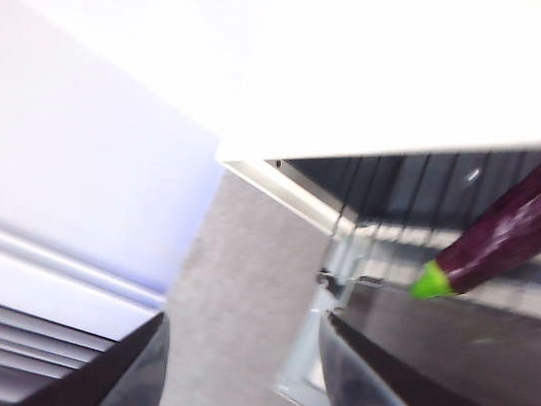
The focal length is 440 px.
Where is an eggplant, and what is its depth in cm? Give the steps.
Pixel: (515, 228)
Endpoints: (479, 216), (519, 264)
Size in pixels = √((519 − 479)² + (264 − 216)²) = 62 px
True size ≈ 3.5 cm
Depth = focal length × true size ÷ size in pixels = 440 × 3.5 ÷ 62 = 24.8 cm
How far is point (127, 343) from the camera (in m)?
0.107
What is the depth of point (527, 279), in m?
0.336
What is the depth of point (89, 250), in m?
1.222
